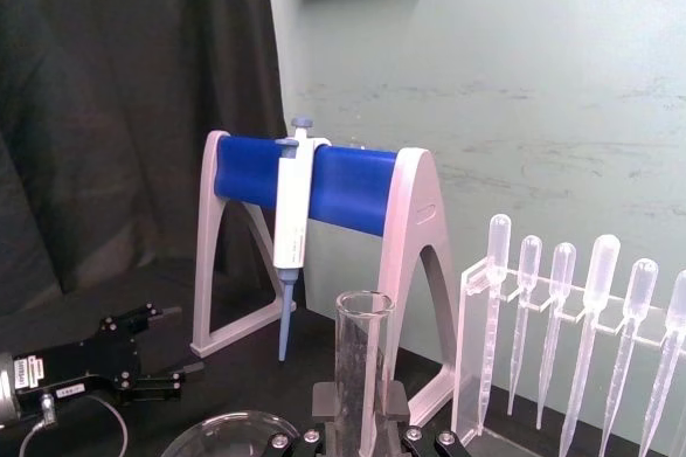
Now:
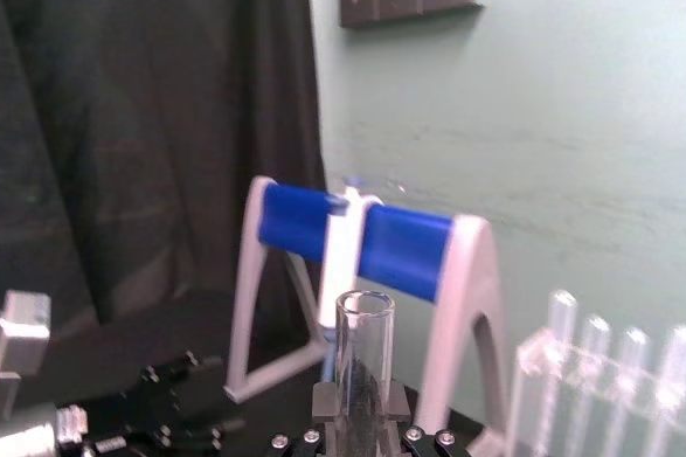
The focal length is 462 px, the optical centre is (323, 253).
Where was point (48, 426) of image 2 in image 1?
[4, 374]
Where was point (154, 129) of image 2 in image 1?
[108, 92]
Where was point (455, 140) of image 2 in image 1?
[412, 97]
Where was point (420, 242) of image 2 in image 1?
[368, 178]
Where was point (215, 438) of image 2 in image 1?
[175, 381]
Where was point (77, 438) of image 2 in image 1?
[34, 384]
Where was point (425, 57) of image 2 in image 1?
[380, 13]
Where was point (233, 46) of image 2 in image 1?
[185, 5]
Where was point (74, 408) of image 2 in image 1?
[30, 358]
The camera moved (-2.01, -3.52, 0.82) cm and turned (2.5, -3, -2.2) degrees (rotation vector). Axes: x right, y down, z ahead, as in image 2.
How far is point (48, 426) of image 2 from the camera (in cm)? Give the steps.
Match in image 1: (4, 374)
Lens distortion: small
Without the rotation = (4, 374) rotated by (-2.5, 3, 2.2) degrees = (30, 380)
Disparity in y = 380 - 426 = -46 px
Pixels from centre = 380 - 253 = 127 px
Depth = (focal length * move down - pixels from centre * move ahead) / disparity = (462 * (-3.52) - 127 * 0.82) / (-46) = (-1626.24 - 104.14) / (-46) = -1730.38 / (-46) = 37.6 cm
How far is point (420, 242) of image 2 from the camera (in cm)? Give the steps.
Match in image 1: (368, 178)
Lens distortion: small
Without the rotation = (368, 178) rotated by (-2.5, 3, 2.2) degrees = (395, 200)
Disparity in y = 200 - 242 = -42 px
Pixels from centre = 200 - 253 = -53 px
Depth = (focal length * move down - pixels from centre * move ahead) / disparity = (462 * (-3.52) - (-53) * 0.82) / (-42) = (-1626.24 - (-43.46)) / (-42) = -1582.78 / (-42) = 37.7 cm
